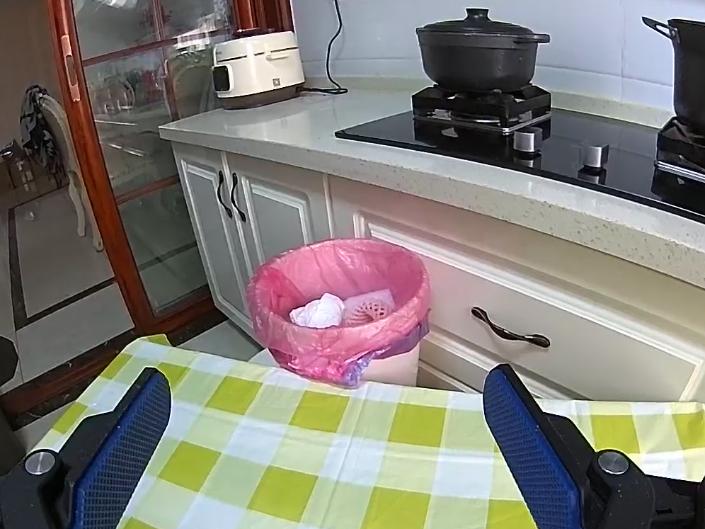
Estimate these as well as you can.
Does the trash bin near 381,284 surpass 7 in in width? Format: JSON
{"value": true}
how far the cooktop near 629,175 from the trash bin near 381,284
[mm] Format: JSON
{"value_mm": 411}
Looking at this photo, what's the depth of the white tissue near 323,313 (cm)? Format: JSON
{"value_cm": 62}
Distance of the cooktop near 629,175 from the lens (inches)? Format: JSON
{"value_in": 18}
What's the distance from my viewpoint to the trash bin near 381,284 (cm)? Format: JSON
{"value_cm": 69}
